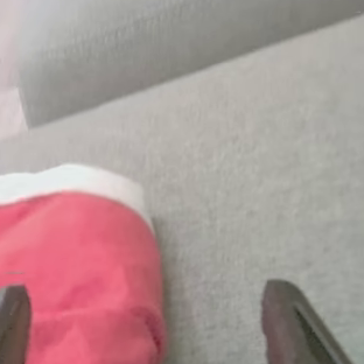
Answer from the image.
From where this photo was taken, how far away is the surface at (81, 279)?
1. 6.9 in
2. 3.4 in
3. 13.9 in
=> 1
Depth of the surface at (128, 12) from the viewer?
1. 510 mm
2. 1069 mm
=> 1
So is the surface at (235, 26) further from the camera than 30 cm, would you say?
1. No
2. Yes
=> 2
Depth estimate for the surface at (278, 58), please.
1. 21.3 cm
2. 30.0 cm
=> 2
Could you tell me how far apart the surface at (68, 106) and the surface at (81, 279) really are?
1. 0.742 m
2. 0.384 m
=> 2
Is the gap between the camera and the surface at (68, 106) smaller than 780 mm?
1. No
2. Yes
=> 2
